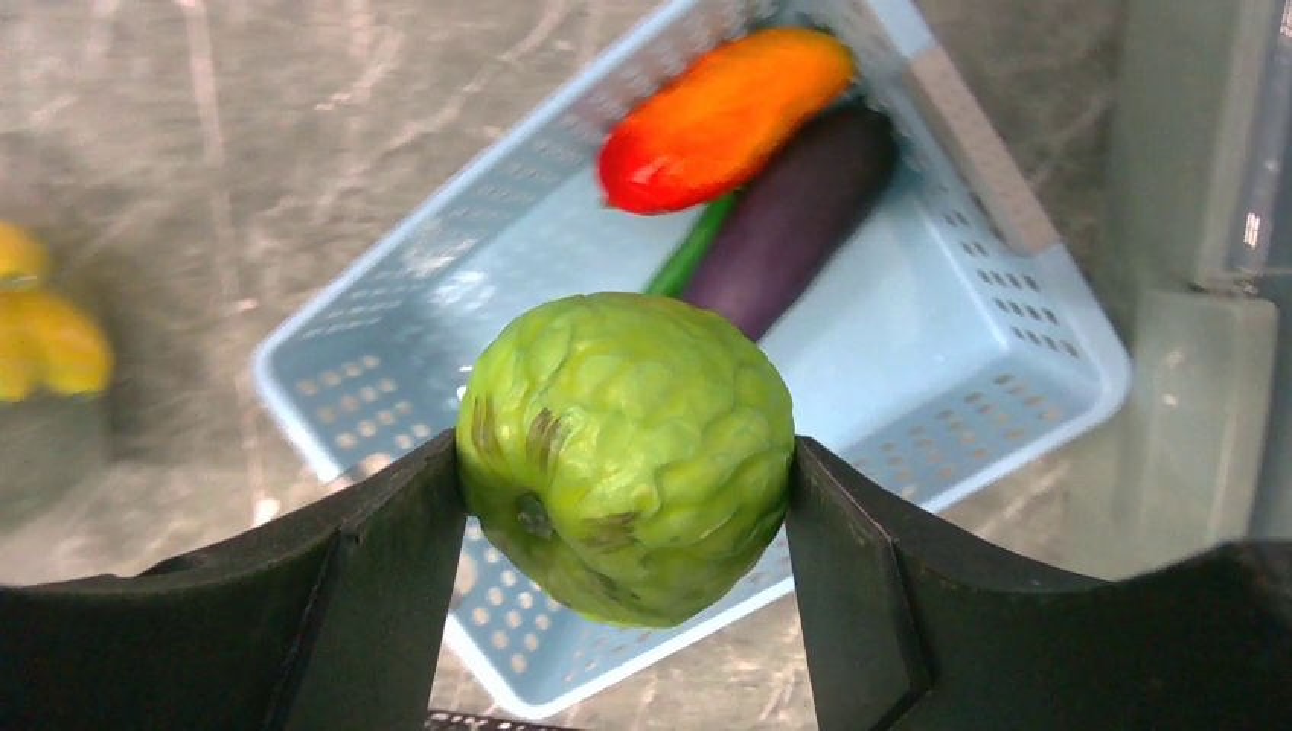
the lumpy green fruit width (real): 6.7 cm
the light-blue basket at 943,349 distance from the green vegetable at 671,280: 13.5 cm
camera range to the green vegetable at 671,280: 31.8 cm
